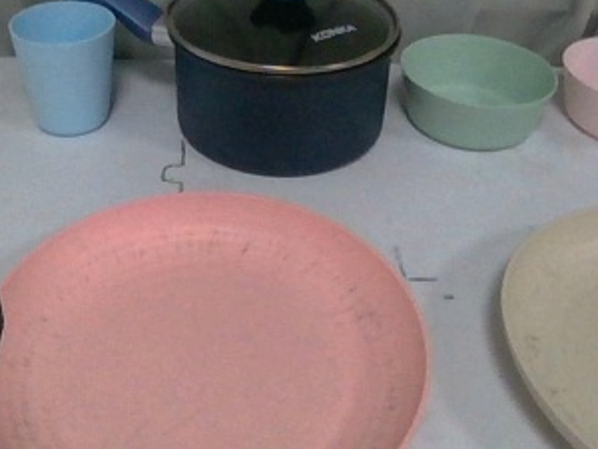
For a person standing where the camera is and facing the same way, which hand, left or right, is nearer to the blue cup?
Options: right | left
left
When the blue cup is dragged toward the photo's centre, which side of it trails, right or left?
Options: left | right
left
